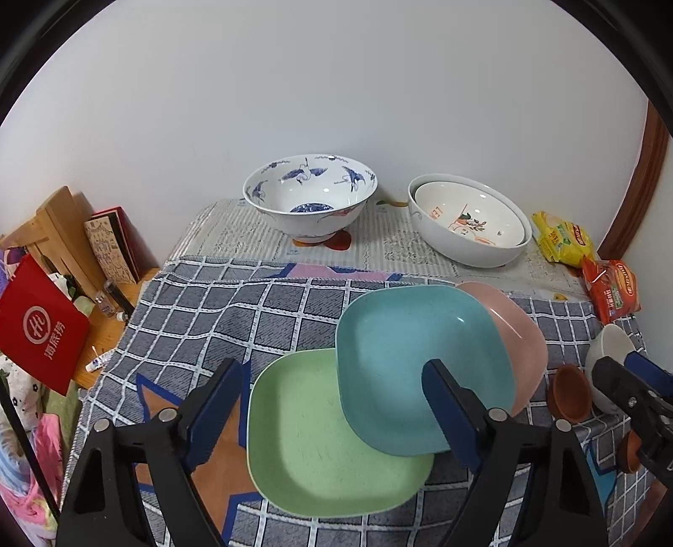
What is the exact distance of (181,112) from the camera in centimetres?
31.5

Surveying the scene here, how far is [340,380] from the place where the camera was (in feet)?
0.58

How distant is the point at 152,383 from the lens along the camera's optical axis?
197 millimetres

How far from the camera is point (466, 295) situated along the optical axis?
8.55 inches

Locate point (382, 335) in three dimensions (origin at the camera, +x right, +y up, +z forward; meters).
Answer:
(0.044, -0.038, 0.223)

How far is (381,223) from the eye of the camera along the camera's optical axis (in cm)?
39.3

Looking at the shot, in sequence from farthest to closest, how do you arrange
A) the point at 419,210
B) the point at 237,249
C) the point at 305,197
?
1. the point at 305,197
2. the point at 237,249
3. the point at 419,210

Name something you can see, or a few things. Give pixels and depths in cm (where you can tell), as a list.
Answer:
- blue crane bowl (309,198): 40.0 cm
- red bag (42,328)

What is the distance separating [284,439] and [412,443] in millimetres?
107

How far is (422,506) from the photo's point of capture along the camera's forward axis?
146 mm

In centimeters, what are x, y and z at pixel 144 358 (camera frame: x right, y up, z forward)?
(-21.0, -7.4, 22.8)

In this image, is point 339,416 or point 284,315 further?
point 284,315

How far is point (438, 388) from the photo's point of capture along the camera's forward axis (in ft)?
0.30

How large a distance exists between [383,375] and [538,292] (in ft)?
0.91

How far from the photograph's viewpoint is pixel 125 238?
19.69 inches

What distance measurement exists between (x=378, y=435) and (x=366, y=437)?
14 mm

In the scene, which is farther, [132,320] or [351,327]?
[132,320]

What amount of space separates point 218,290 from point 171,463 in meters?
0.27
